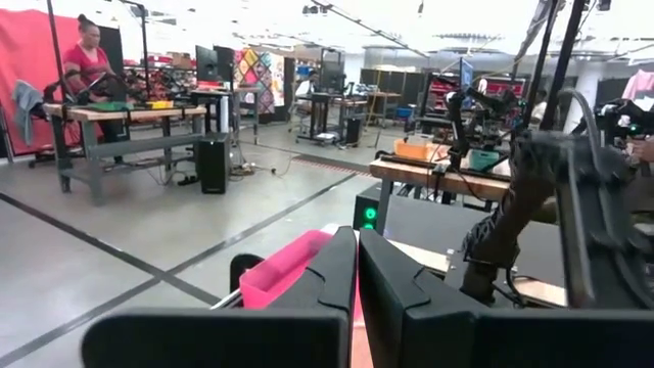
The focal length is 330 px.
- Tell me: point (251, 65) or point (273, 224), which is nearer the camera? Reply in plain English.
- The nearer one is point (273, 224).
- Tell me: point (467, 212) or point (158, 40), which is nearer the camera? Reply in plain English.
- The nearer one is point (467, 212).
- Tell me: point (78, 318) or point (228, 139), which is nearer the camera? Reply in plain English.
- The nearer one is point (78, 318).
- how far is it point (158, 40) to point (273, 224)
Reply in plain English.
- It's about 4.01 m.
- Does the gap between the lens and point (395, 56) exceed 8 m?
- no
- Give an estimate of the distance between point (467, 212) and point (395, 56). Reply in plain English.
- It comes to 4.69 m.
